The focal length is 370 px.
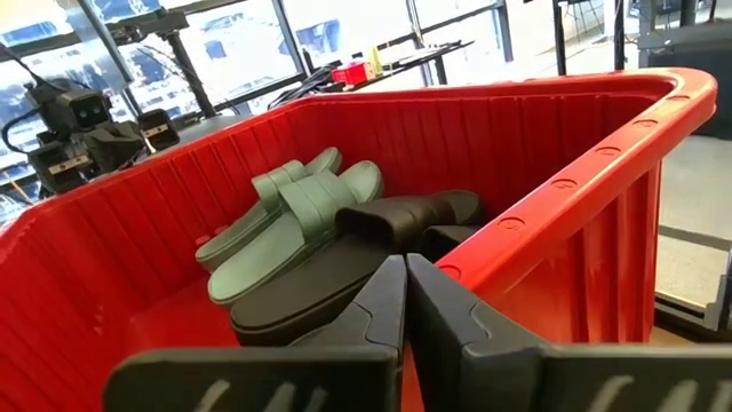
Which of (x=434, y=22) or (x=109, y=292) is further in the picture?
(x=434, y=22)

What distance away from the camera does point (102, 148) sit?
51.7cm

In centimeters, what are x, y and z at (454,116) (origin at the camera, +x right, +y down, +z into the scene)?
(8.1, -8.9, 36.1)

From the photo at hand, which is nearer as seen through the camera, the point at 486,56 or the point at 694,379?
the point at 694,379

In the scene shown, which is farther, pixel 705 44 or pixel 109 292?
pixel 705 44

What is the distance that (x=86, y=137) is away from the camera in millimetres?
510

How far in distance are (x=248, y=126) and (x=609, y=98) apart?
1.525 ft

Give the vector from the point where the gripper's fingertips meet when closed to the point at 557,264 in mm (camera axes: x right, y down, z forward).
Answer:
(74, 8, 58)

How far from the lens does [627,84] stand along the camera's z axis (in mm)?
235

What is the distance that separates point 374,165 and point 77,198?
37.0 centimetres

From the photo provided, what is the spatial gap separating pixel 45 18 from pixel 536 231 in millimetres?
4047

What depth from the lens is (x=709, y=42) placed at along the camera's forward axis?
2175 millimetres

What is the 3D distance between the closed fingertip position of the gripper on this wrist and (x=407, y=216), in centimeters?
19.3

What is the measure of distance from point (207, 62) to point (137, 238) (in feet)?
12.303

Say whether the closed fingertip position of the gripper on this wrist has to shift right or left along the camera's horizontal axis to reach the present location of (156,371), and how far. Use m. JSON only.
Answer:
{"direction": "left", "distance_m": 0.031}

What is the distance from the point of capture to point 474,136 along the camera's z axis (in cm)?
35.3

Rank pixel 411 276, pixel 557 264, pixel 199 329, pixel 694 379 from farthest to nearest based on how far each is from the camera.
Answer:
pixel 199 329 > pixel 557 264 > pixel 411 276 > pixel 694 379

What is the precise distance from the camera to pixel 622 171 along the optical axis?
0.160m

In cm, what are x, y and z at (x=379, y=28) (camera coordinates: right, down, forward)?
(8.9, -212.0, 436.0)

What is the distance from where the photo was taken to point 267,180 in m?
0.522

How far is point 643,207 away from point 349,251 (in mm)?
211

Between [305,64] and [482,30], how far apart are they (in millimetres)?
2355

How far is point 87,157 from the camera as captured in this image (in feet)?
1.720

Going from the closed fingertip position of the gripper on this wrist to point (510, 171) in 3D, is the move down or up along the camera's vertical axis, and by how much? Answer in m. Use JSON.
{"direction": "up", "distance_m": 0.051}

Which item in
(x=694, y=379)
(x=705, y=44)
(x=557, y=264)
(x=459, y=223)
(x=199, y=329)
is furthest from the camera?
(x=705, y=44)

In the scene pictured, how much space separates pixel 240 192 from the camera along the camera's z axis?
56.3 cm

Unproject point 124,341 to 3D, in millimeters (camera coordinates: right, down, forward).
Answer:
(-303, 164, 448)
